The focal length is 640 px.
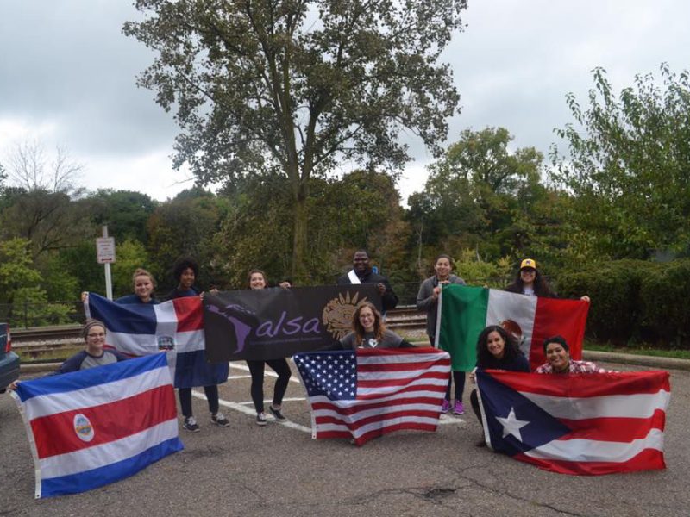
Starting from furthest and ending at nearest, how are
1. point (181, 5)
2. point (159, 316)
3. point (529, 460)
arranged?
point (181, 5)
point (159, 316)
point (529, 460)

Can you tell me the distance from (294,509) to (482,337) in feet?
8.65

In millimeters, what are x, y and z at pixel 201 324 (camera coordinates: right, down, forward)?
(-1666, 765, 7381)

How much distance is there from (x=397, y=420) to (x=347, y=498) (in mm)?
1753

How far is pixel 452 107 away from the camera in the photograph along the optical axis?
76.5 ft

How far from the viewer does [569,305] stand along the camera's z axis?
25.1 feet

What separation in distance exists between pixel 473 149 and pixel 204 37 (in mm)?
53371

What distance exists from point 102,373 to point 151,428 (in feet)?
2.40

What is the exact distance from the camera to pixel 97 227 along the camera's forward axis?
5143 centimetres

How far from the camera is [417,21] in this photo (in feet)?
75.9

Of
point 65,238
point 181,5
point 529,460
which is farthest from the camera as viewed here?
point 65,238

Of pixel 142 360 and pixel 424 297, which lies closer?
pixel 142 360

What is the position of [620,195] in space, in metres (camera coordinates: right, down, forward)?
(6.42, -1.48, 14.90)

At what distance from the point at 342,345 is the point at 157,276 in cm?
5679

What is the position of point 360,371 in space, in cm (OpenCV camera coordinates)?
(16, 117, 658)

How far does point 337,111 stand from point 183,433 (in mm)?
17692

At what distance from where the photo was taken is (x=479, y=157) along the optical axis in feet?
237

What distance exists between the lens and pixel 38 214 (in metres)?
40.8

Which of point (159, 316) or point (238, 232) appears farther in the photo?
point (238, 232)

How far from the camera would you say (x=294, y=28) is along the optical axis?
74.0 ft

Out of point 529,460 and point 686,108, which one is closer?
point 529,460

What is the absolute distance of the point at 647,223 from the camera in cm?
1383

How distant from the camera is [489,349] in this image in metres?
6.30
